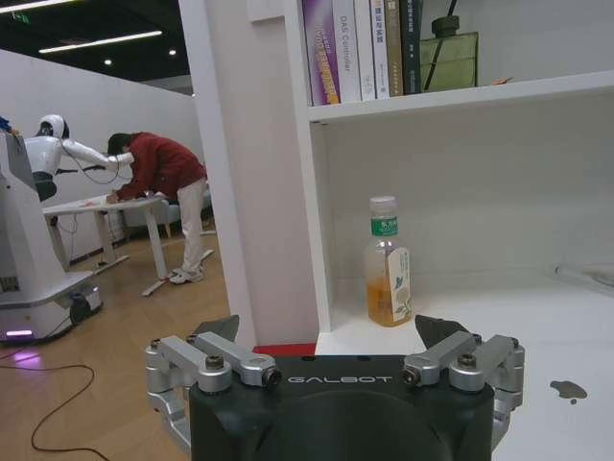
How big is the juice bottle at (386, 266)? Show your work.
Physical size ≈ 20.3 cm
Edge pixels: (382, 197), (391, 325)
Size in the image = √((391 - 382)² + (325 - 197)²) = 128 px
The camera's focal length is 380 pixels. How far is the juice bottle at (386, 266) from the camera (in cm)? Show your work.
Distance from the camera = focal length · physical size / size in the image = 380 · 20.3 / 128 = 60.3 cm
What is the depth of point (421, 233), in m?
0.783
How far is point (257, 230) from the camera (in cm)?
83.8
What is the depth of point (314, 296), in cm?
86.1
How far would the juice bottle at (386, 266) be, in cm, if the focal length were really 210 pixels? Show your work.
Distance from the camera = focal length · physical size / size in the image = 210 · 20.3 / 128 = 33.3 cm
